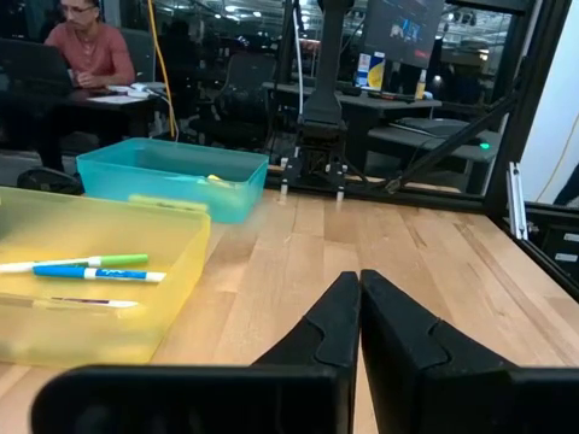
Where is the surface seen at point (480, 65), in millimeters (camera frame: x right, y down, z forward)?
(1618, -1282, 3167)

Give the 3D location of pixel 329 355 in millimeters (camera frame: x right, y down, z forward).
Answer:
(6, 22, 60)

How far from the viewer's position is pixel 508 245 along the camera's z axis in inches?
24.40

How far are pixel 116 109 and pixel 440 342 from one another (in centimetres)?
203.5

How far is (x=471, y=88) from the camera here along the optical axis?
323.3 cm

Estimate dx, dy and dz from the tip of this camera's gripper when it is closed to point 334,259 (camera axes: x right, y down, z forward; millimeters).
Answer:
(41, 37, 413)

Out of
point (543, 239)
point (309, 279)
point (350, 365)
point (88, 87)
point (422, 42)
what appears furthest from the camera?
point (88, 87)

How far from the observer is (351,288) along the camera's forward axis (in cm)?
8.8

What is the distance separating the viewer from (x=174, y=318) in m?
0.373

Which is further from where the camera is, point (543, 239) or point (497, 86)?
point (497, 86)

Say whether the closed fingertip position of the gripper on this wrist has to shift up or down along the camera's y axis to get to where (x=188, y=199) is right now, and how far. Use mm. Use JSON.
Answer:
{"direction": "up", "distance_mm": 46}

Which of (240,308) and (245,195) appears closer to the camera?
(240,308)

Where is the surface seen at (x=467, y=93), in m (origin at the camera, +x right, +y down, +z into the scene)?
(1.540, -1.070, 3.251)

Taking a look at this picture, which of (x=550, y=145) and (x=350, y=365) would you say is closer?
(x=350, y=365)

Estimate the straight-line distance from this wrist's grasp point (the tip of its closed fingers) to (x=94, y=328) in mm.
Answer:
257

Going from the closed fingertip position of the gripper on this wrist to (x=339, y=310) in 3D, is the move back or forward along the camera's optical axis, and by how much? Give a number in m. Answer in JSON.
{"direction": "back", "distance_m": 0.031}

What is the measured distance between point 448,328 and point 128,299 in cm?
38.3

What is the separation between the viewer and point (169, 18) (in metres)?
3.237

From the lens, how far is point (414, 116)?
4.517 ft

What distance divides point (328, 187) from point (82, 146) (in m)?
2.717

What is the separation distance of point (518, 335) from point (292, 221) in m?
0.356

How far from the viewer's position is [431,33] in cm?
145.5

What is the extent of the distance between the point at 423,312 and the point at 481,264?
1.755ft

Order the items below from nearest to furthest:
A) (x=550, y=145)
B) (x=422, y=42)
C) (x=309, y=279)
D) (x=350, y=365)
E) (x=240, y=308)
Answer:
(x=350, y=365) → (x=240, y=308) → (x=309, y=279) → (x=422, y=42) → (x=550, y=145)

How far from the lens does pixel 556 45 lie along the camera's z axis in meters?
0.619

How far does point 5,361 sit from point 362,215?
0.517 metres

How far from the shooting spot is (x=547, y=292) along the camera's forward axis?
1.588 ft
